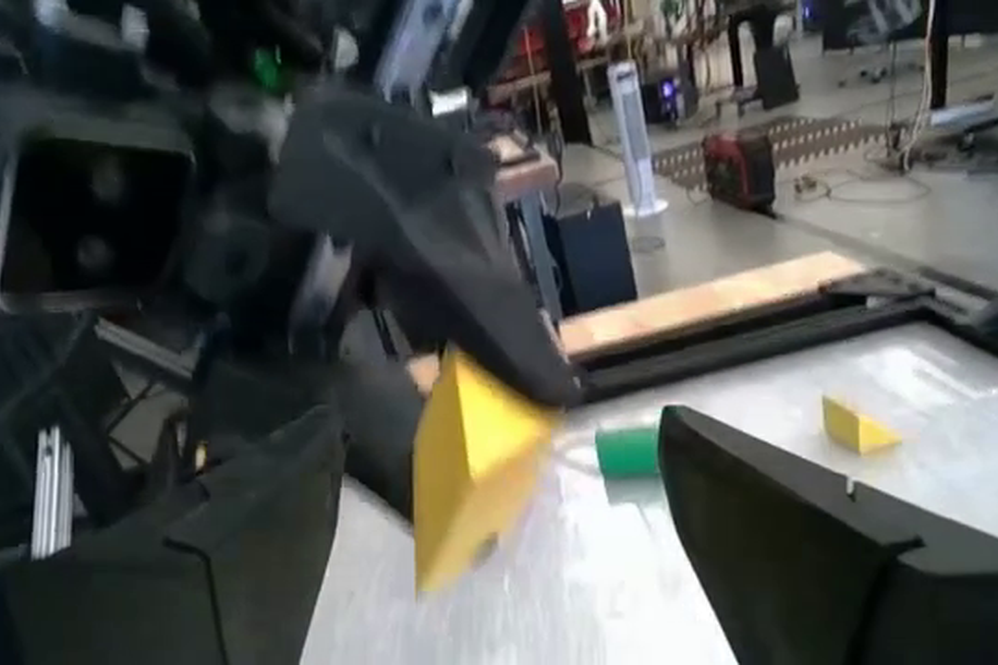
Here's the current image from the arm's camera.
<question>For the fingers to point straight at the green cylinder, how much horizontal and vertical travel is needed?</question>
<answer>right by 11.6 cm, down by 16.3 cm</answer>
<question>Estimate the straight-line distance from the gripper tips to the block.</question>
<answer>approx. 0.7 cm</answer>
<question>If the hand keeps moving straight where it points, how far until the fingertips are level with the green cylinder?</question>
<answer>approx. 26.1 cm</answer>
